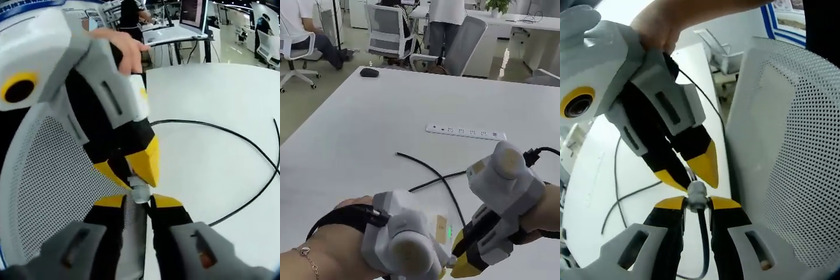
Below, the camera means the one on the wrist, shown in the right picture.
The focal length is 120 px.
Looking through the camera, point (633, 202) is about 27 centimetres away.
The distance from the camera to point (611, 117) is 10 centimetres.
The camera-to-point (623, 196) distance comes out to 29 centimetres.
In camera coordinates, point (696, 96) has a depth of 8 centimetres.
